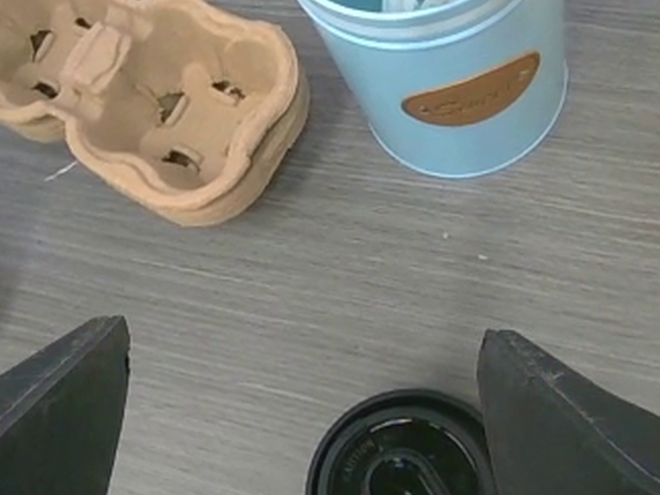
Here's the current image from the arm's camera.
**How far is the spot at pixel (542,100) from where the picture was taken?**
About 36.3 centimeters from the camera.

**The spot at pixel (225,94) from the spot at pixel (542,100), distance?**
I'd say 16.1 centimeters.

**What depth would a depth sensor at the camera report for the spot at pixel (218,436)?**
That's 40.7 centimeters.

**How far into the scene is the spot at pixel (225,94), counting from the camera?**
Looks like 41.7 centimeters.

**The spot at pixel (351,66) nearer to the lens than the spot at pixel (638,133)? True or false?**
True

